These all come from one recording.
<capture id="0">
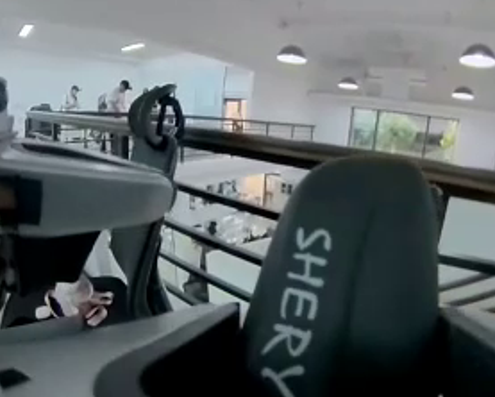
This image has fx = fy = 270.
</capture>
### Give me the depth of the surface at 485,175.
Approx. 0.44m.

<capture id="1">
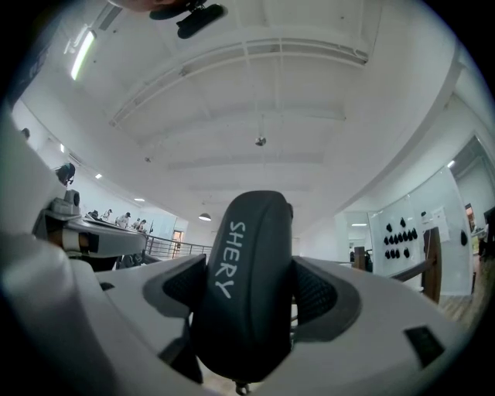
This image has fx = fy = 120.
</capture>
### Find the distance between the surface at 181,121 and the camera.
Approx. 2.40m.

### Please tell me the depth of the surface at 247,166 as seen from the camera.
Approx. 3.89m.

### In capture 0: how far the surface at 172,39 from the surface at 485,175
Approx. 5.66m.

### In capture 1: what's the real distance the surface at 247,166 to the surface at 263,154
Approx. 0.86m.

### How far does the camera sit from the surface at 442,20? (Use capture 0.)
Approx. 3.57m.

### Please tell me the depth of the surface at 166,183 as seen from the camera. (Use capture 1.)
Approx. 4.49m.

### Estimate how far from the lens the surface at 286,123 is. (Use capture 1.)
Approx. 2.34m.

